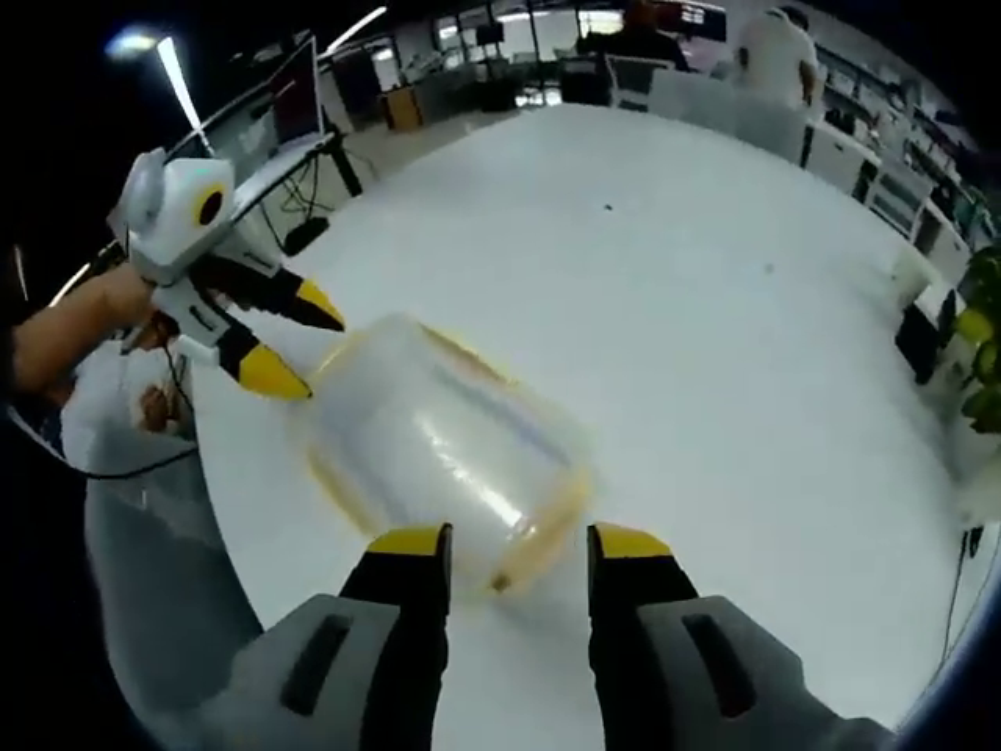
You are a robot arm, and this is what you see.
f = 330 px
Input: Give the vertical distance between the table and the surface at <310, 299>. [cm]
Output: 9.8 centimetres.
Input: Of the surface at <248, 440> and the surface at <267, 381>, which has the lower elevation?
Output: The surface at <248, 440>.
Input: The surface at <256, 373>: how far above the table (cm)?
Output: 11.3 centimetres.
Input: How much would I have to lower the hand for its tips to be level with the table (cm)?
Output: 7.5 centimetres.
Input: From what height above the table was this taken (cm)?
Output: 21.2 centimetres.
